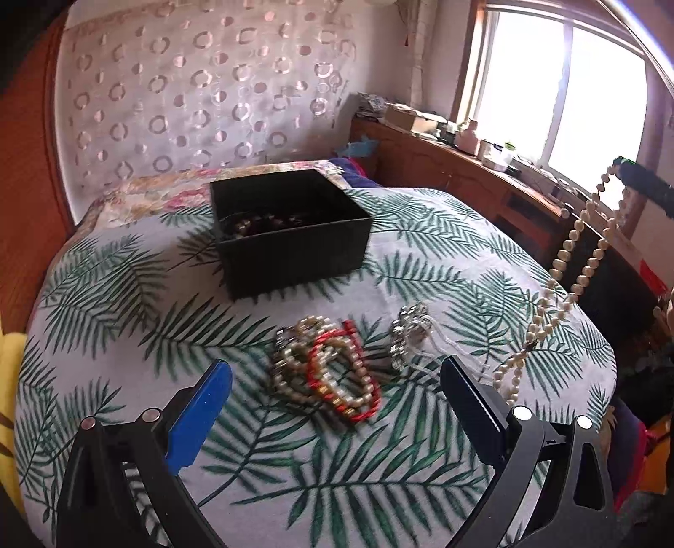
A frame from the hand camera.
Quick one: the palm-leaf cloth at (126, 304) or the cluttered wooden sideboard at (463, 169), which is farther out from the camera?
(A) the palm-leaf cloth
(B) the cluttered wooden sideboard

(B) the cluttered wooden sideboard

what is distance of the spot at (424, 242) to the camera
(A) 7.0 inches
(B) 12.2 inches

(B) 12.2 inches

Say the depth of the spot at (380, 486).
(A) 6.6 inches
(B) 4.5 inches
(C) 3.1 inches

(B) 4.5 inches

Estimate the distance from the camera to the spot at (219, 400).
(A) 3.6 inches
(B) 2.5 inches

(A) 3.6 inches

